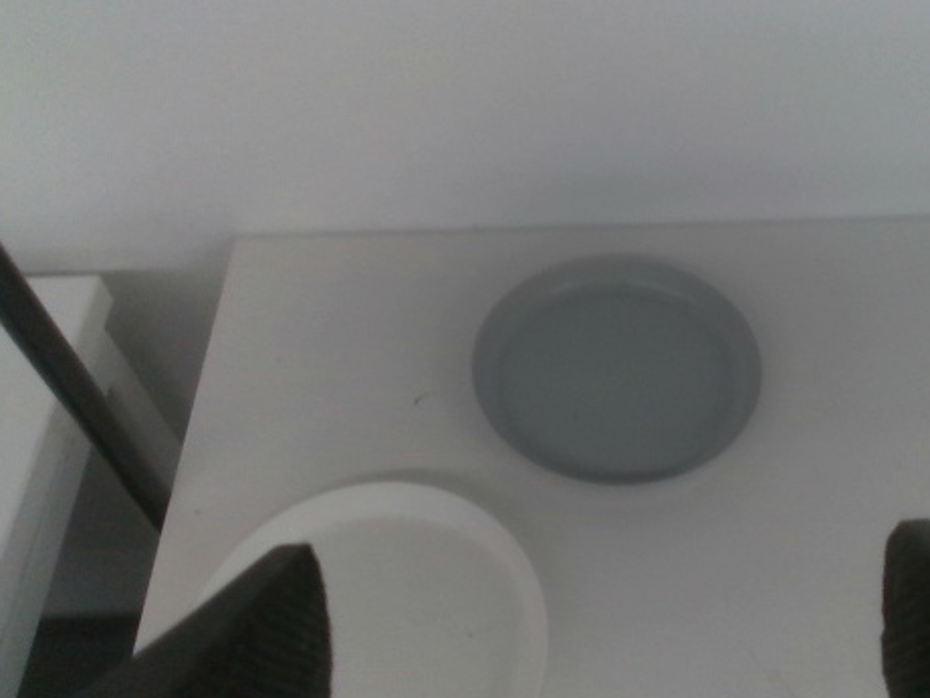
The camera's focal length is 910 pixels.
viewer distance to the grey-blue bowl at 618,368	60.5 cm
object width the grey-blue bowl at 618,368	18.8 cm
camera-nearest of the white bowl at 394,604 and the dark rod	The dark rod
